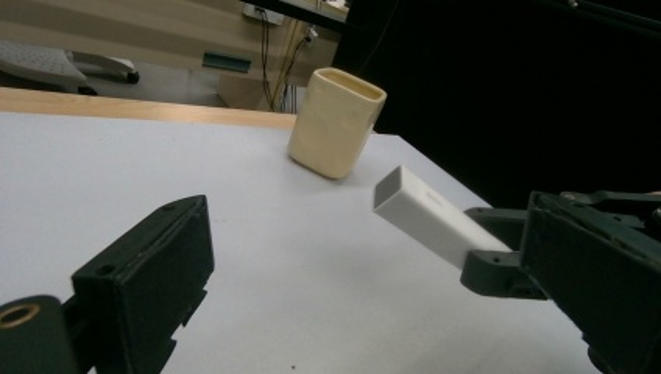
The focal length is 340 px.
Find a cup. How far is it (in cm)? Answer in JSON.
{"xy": [343, 98], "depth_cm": 36.3}
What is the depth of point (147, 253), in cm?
6.4
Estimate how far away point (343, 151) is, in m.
0.39
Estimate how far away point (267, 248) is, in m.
0.28
